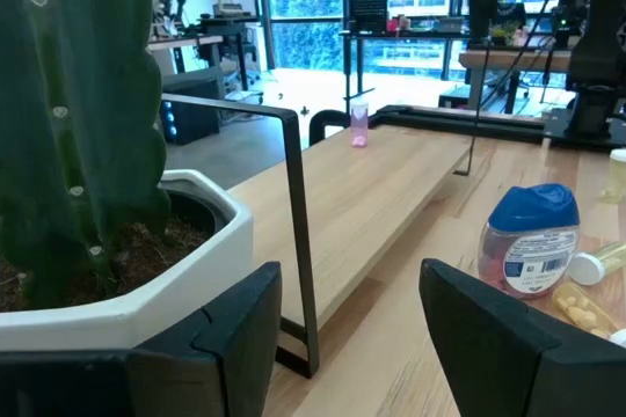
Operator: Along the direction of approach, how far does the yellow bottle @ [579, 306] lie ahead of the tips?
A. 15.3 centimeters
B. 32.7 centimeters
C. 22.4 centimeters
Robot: A
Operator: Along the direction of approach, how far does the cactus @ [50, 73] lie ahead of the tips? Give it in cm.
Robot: 2.1 centimeters
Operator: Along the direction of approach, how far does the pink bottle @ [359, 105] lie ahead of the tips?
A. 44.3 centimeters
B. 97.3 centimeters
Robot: A
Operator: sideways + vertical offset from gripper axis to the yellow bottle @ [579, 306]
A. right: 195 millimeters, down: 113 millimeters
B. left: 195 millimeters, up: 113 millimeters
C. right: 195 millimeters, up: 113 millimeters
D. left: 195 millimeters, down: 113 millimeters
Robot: A
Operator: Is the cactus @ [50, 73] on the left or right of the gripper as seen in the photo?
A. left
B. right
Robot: A
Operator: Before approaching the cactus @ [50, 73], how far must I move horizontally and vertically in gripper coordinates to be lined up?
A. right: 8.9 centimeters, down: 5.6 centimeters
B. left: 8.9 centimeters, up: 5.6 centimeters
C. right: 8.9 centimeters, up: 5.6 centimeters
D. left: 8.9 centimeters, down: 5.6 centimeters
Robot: B
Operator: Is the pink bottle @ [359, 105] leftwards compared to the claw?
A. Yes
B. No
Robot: B
